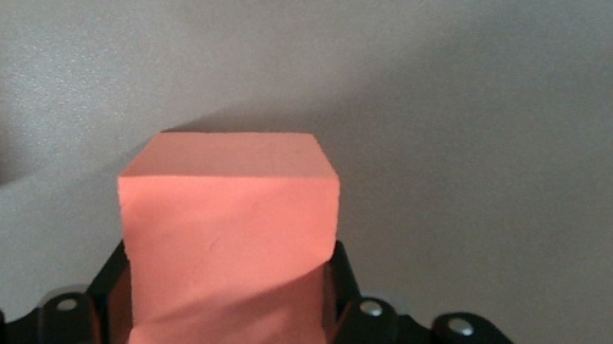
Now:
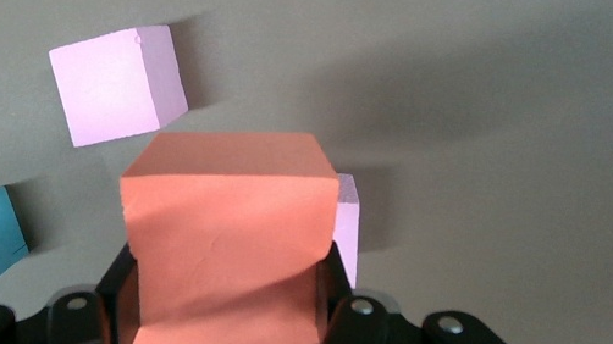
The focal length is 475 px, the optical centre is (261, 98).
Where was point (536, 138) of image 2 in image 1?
[551, 190]
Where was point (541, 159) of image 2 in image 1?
[560, 221]
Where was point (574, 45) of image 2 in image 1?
[599, 37]
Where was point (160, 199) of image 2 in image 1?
moved
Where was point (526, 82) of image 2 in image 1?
[531, 102]
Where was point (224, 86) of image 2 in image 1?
[26, 148]
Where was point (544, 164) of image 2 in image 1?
[564, 228]
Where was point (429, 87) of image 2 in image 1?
[378, 122]
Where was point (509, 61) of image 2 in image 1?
[503, 70]
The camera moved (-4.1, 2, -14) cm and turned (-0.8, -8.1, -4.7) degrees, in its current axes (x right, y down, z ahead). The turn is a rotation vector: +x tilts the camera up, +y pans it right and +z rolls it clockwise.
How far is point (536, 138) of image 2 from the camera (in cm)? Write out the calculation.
Match in image 1: (551, 190)
Lens distortion: small
With the camera's turn undone = (551, 190) rotated by (0.8, 8.1, 4.7) degrees = (642, 221)
Disparity in x = 642 - 536 = 106 px
Pixels from centre = 642 - 261 = 381 px
Depth = (focal length * move right - pixels from centre * move ahead) / disparity = (475 * (-4.1) - 381 * (-14)) / 106 = (-1947.5 - (-5334)) / 106 = 3386.5 / 106 = 31.9 cm
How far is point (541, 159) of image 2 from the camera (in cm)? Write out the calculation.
Match in image 1: (560, 221)
Lens distortion: small
With the camera's turn undone = (560, 221) rotated by (0.8, 8.1, 4.7) degrees = (649, 256)
Disparity in x = 649 - 541 = 108 px
Pixels from centre = 649 - 261 = 388 px
Depth = (focal length * move right - pixels from centre * move ahead) / disparity = (475 * (-4.1) - 388 * (-14)) / 108 = (-1947.5 - (-5432)) / 108 = 3484.5 / 108 = 32.3 cm
